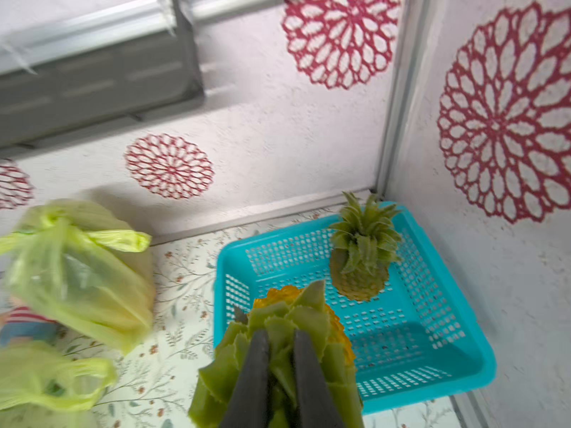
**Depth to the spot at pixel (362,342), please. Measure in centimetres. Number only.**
42.2

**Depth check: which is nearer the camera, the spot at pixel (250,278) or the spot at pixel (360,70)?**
spot at pixel (360,70)

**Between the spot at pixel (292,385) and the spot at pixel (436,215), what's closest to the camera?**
spot at pixel (292,385)

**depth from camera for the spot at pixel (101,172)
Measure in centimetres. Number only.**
48.6

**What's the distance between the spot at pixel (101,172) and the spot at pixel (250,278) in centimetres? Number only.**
37.0

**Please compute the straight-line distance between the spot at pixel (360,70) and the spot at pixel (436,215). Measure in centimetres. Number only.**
27.0

